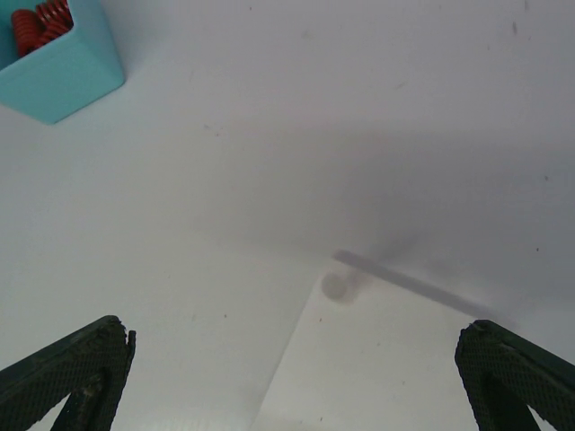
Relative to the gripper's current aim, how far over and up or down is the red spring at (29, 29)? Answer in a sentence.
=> The sideways and vertical offset from the gripper's axis to the red spring at (29, 29) is 258 millimeters left and 86 millimeters up.
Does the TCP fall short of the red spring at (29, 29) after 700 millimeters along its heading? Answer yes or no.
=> no
